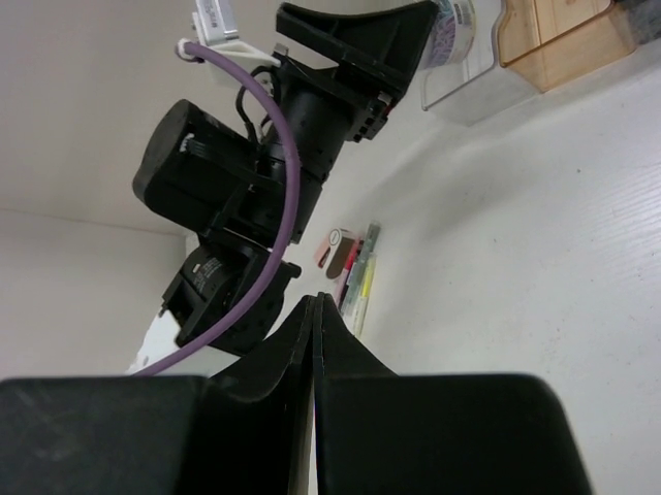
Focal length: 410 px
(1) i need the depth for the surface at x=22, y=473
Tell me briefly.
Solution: 0.029 metres or so.
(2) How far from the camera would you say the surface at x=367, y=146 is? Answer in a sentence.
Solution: I'd estimate 0.530 metres.
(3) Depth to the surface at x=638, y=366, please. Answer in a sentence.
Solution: It's 0.277 metres away.
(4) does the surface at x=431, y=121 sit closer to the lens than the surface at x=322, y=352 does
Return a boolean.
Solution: false
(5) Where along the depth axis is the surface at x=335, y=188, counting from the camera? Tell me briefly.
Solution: 0.567 metres or so.
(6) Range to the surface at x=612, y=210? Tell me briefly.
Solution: Looks like 0.303 metres.
